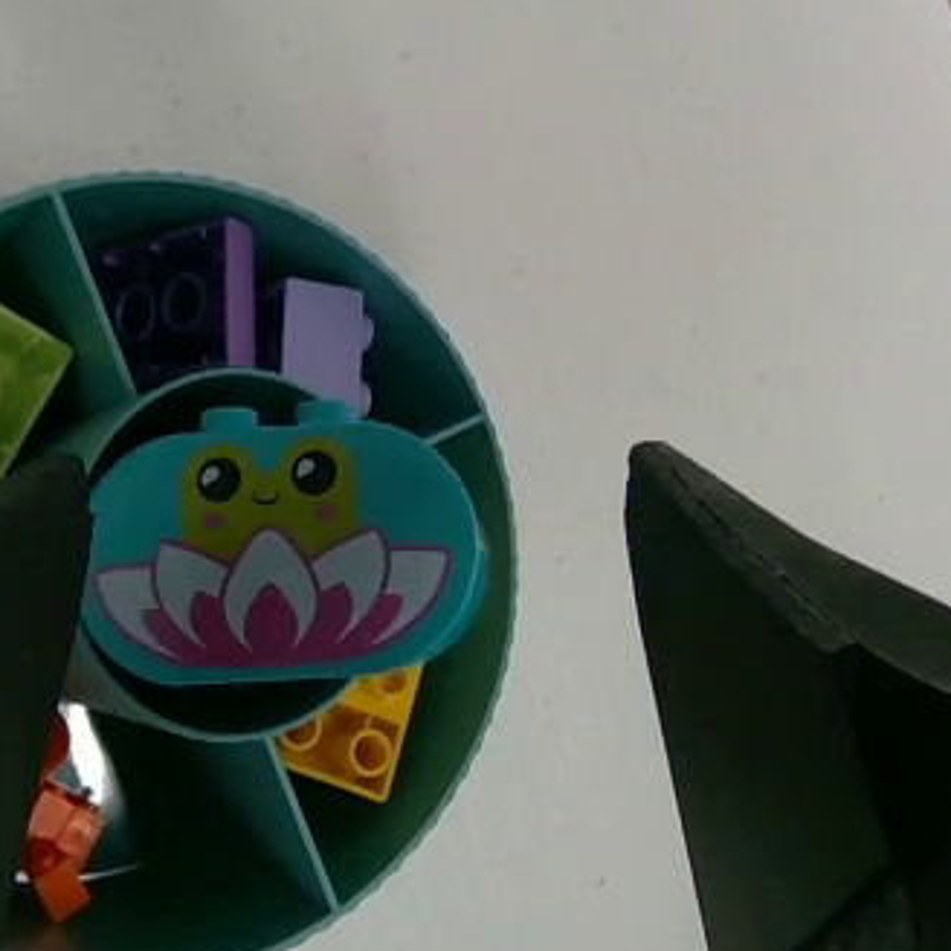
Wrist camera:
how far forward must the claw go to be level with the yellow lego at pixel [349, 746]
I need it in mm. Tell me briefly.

Looks like 6 mm.

